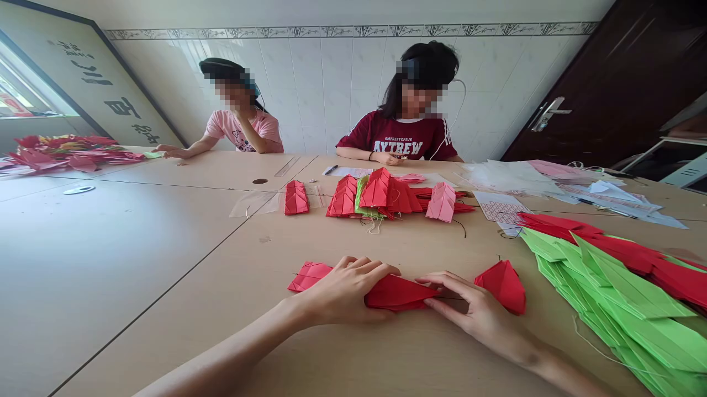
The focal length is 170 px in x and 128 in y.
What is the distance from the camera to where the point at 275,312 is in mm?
196

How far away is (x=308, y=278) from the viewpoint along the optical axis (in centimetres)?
27.2

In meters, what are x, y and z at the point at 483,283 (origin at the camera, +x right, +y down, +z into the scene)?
(0.212, 0.174, 0.271)

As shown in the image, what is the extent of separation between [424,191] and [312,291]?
0.460m

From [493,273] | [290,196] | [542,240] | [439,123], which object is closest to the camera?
[493,273]

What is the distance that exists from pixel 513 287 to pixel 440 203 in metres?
0.252

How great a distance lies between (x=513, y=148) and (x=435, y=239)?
2324 mm

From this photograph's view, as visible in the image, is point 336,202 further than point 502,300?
Yes

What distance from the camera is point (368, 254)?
33.5cm

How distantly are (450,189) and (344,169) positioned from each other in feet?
1.382

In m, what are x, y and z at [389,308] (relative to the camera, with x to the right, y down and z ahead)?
(0.055, 0.189, 0.227)

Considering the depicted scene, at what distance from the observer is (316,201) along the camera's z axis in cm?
50.8

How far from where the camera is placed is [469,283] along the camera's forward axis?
22.9 cm

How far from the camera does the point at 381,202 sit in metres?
0.395

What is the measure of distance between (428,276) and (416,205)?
0.814 ft

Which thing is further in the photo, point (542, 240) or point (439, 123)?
point (439, 123)

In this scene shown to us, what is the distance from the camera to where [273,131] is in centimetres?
97.6

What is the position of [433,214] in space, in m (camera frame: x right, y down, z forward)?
(0.210, 0.050, 0.428)

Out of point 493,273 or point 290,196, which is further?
point 290,196

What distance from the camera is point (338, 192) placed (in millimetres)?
491

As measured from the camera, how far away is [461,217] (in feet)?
1.491

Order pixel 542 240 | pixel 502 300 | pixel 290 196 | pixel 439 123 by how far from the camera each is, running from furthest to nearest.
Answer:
pixel 439 123 → pixel 290 196 → pixel 542 240 → pixel 502 300

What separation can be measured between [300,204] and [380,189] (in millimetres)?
217
